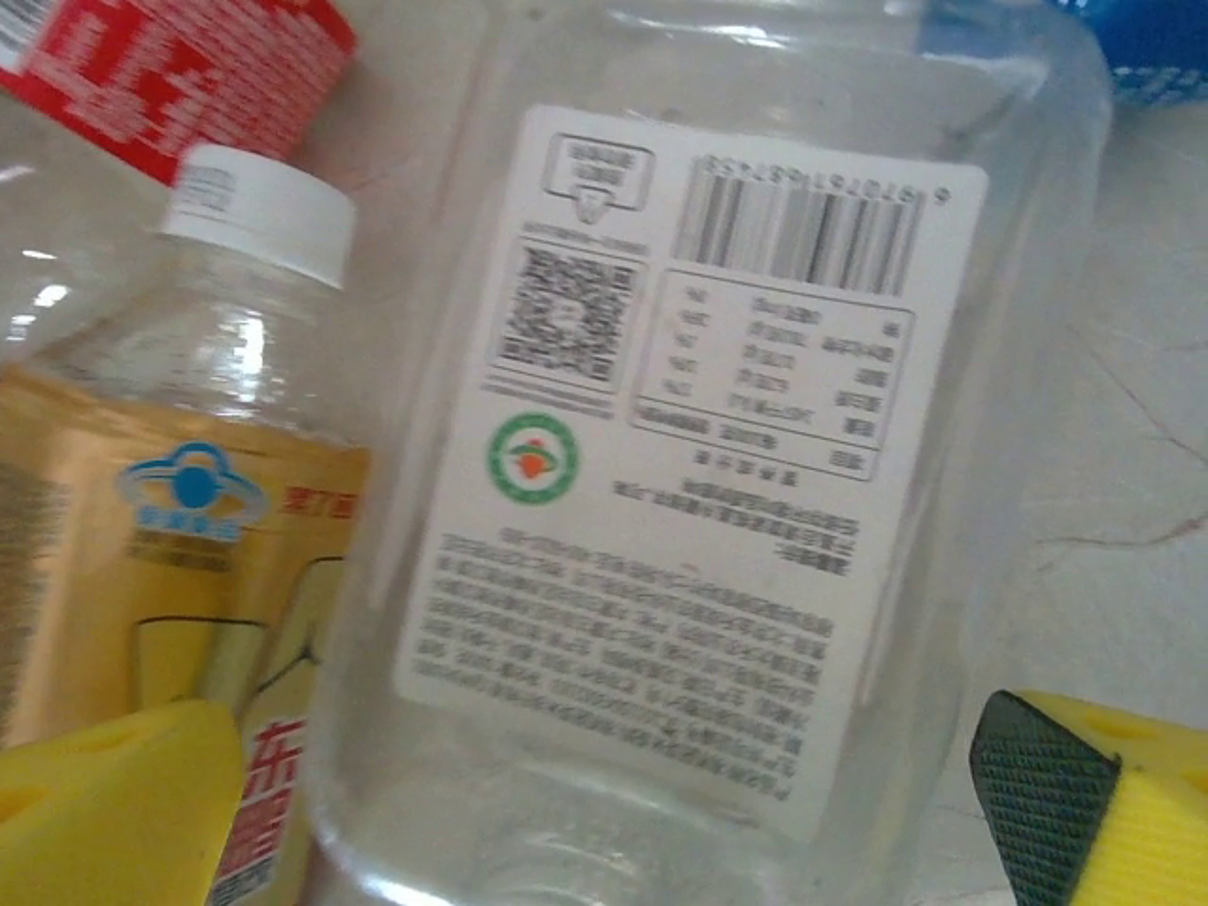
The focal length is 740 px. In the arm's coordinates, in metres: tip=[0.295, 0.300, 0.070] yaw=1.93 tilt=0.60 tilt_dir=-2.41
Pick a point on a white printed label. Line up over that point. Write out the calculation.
White printed label: pixel (652, 580)
Going straight down, the gripper lands at: (615, 725)
Gap right in the image ≈ 0.006 m
Gap up in the image ≈ 0.019 m
Image right, in the arm's axes = (cos(yaw), sin(yaw)) = (cos(1.93), sin(1.93)) = (-0.352, 0.936)
Image up, in the arm's axes = (-sin(yaw), cos(yaw)) = (-0.936, -0.352)
Move = gap right × image right + gap up × image up = 0.006 × (-0.352, 0.936) + 0.019 × (-0.936, -0.352) = (-0.020, -0.001) m
New position = tip + move = (0.295, 0.300) + (-0.020, -0.001) = (0.275, 0.299) m
Length of the move = √((-0.020)² + (-0.001)²) = 0.02002 m
Lined up to begin with (within 0.02 m)? 0.02002 ≥ 0.02, so no
